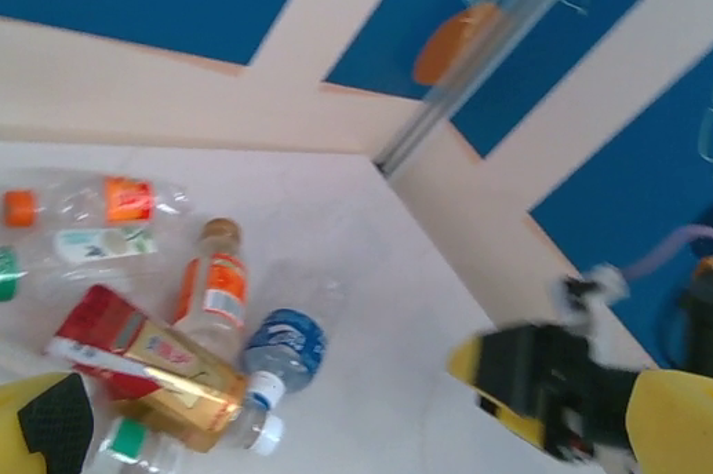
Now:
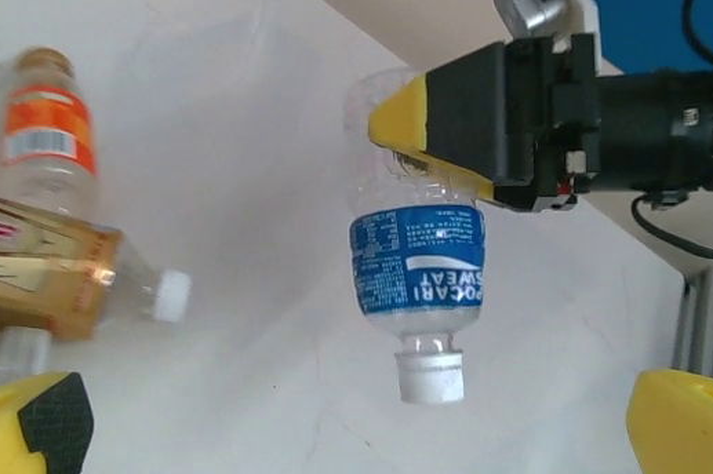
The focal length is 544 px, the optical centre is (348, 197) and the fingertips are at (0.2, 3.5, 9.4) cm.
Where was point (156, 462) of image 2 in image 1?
out of view
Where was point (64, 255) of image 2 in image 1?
[213, 386]
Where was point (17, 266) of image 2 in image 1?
[184, 387]
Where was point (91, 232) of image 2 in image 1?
[233, 373]
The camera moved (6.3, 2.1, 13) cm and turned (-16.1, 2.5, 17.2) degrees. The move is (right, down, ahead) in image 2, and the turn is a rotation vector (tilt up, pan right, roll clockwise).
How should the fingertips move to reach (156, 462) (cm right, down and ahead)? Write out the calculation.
Same point in image 1: out of view, so can't triangulate
Depth by eye ≈ 29.1 cm
Right of the camera ≈ -10.4 cm
Down from the camera ≈ 14.3 cm
From the fingertips = (right, down, depth) - fingertips = (-10.4, 14.3, 29.1) - (0.2, 3.5, 9.4) = (-10.6, 10.8, 19.7) cm
Between the fingers? no
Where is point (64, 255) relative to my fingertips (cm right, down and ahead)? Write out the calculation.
Same point in image 1: (213, 386)
Lens distortion: small
Corrected for the turn = (213, 386) rotated by (16.1, -2.5, -17.2) degrees = (234, 262)
Parallax in x = 234 - 64 = 170 px
Pixels from centre = 234 - 348 = -114 px
Depth = (focal length * move right - pixels from centre * move ahead) / parallax = (544 * 6.3 - (-114) * 13) / 170 = (3427.2 - (-1482)) / 170 = 4909.2 / 170 = 28.9 cm
Right of the camera = (x - centre x) * depth / focal length = (64 - 348) * 28.9 / 544 = -15.1 cm
Down from the camera = (y - centre y) * depth / focal length = (255 - 197) * 28.9 / 544 = 3.1 cm
From the fingertips = (right, down, depth) - fingertips = (-15.1, 3.1, 28.9) - (0.2, 3.5, 9.4) = (-15.3, -0.4, 19.5) cm
Between the fingers? no
